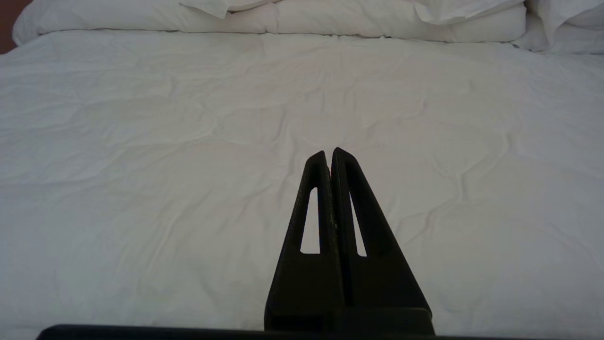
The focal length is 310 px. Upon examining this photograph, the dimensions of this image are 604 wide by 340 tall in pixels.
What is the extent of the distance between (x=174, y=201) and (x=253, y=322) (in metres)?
0.21

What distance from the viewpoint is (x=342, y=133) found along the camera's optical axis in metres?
0.61

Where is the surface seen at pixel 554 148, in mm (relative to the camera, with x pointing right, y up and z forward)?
(506, 52, 613)

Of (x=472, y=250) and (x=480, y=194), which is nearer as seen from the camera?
(x=472, y=250)

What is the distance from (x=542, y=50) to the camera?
1.03m

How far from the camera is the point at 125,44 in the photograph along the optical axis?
2.877ft

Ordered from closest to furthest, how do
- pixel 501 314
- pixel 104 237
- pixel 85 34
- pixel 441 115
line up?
pixel 501 314 < pixel 104 237 < pixel 441 115 < pixel 85 34

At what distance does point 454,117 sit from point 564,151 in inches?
8.51

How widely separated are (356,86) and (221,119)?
35.7 cm

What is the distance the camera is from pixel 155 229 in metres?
0.41

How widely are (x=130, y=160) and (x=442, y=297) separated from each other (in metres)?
0.51

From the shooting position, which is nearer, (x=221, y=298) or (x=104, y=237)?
(x=221, y=298)

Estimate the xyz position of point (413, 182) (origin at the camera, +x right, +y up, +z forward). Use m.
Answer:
(0.183, -0.012, 0.513)

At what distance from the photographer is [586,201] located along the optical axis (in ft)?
1.65

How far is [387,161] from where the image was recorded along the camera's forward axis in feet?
1.80

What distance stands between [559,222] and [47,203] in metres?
0.75

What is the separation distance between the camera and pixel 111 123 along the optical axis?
1.907ft

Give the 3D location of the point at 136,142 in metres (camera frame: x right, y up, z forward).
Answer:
(-0.297, 0.057, 0.543)

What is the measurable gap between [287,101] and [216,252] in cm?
40.6

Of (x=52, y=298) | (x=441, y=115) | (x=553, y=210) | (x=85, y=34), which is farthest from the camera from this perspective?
(x=85, y=34)

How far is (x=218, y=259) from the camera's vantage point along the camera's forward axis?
384mm

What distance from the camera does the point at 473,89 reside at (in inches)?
31.79
